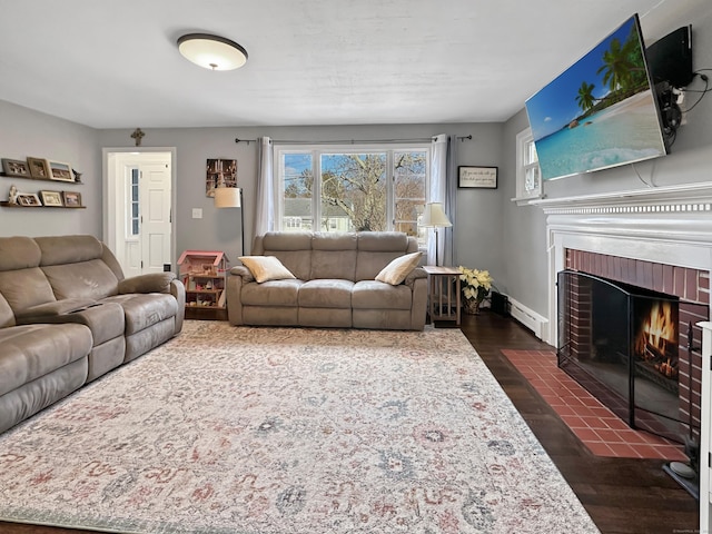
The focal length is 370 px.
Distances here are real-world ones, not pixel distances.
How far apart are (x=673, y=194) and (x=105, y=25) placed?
11.2 ft

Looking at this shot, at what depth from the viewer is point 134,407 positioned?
2.12 metres

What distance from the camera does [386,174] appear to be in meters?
4.86

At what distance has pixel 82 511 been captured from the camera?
4.36ft

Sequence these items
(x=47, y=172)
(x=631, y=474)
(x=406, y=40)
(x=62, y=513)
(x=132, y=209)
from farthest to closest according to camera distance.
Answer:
(x=132, y=209)
(x=47, y=172)
(x=406, y=40)
(x=631, y=474)
(x=62, y=513)

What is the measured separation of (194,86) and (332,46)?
1575 millimetres

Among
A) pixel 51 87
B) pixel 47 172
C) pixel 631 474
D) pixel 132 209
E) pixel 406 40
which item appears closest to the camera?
pixel 631 474

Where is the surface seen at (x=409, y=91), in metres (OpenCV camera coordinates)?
(0.52, -1.68, 3.59)

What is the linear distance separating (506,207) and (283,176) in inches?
114

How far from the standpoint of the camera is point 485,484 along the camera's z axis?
1.48 m

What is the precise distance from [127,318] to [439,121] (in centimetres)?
398

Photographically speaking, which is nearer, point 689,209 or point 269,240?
point 689,209

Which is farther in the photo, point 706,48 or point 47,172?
point 47,172

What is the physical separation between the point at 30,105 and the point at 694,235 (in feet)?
19.3

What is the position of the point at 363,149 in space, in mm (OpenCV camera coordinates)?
(94, -1524, 4848)

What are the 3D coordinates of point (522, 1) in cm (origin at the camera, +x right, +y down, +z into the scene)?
(95, -152, 214)

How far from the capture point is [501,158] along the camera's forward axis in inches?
185

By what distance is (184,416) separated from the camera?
202 centimetres

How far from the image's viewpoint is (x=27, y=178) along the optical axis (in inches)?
163

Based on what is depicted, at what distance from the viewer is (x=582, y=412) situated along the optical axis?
211 centimetres

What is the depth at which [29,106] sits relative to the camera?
13.6 ft

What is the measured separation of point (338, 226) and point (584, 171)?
3.03m

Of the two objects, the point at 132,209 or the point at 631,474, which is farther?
the point at 132,209
